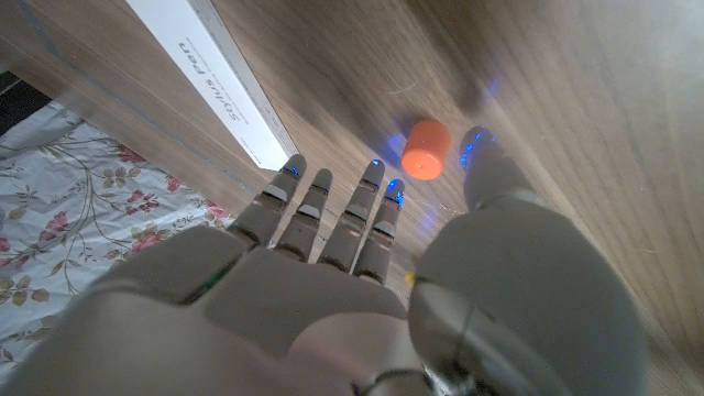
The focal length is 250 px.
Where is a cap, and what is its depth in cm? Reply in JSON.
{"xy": [427, 149], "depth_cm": 14.2}
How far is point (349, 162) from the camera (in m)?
0.223
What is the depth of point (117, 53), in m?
0.247
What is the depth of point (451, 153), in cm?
16.7
